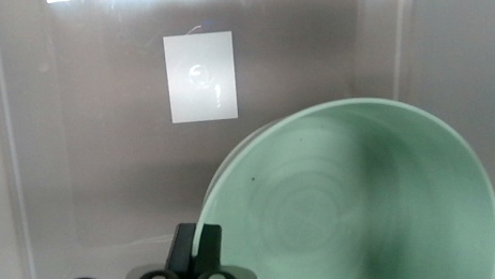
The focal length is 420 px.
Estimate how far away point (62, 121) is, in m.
0.224
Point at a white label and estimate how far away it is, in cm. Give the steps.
Location: (200, 76)
Endpoints: (197, 34), (205, 120)
Span in pixels = sqrt((205 - 197)**2 + (120 - 34)**2) = 86 px
True span ~ 4.6 cm
Depth = focal length * true span / span in pixels = 420 * 4.6 / 86 = 22.5 cm
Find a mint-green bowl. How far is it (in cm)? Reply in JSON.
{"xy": [365, 220], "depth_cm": 20.5}
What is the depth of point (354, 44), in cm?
21.7
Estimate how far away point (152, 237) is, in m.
0.241
